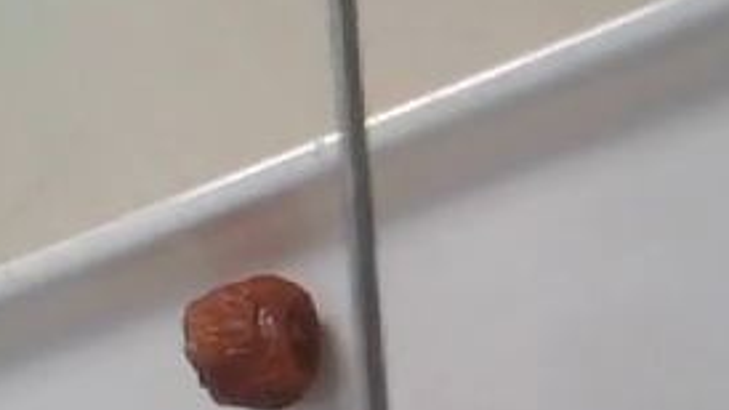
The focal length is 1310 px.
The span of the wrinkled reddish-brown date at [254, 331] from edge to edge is 2.5 cm.
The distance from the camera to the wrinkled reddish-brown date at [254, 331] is 23.8 cm.
